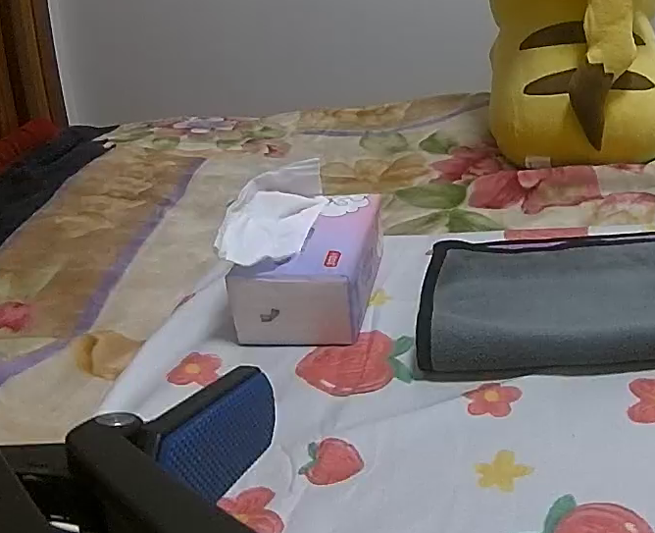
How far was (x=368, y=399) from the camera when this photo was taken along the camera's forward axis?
0.455m

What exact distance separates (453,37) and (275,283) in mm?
1444

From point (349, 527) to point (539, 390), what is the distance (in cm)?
15.4

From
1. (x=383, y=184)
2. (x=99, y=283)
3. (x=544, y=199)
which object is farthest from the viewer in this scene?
(x=383, y=184)

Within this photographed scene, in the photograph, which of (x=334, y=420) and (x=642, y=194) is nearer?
(x=334, y=420)

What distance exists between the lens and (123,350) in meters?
0.586

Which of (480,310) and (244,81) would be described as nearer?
(480,310)

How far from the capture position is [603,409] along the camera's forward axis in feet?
1.329

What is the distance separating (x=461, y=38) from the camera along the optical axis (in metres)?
1.780

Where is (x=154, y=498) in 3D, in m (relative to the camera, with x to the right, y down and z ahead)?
(-0.022, 0.028, 0.084)

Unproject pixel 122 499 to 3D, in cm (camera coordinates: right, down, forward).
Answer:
(-2.6, 2.8, 8.4)

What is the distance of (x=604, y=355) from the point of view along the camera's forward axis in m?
0.440

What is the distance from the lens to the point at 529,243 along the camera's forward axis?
612 mm

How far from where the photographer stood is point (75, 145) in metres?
1.013

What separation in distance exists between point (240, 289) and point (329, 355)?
0.078 metres

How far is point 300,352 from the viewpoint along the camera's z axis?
1.707ft

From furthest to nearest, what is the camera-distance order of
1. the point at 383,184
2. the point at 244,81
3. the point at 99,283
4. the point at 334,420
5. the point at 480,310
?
the point at 244,81 → the point at 383,184 → the point at 99,283 → the point at 480,310 → the point at 334,420

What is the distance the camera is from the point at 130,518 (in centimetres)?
8.3

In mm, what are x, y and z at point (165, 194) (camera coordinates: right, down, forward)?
(-199, -82, 872)

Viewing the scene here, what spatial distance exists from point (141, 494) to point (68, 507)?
23mm

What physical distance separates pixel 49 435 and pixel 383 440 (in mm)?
238

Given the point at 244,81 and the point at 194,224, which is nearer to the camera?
the point at 194,224

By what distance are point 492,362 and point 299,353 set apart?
0.139 m
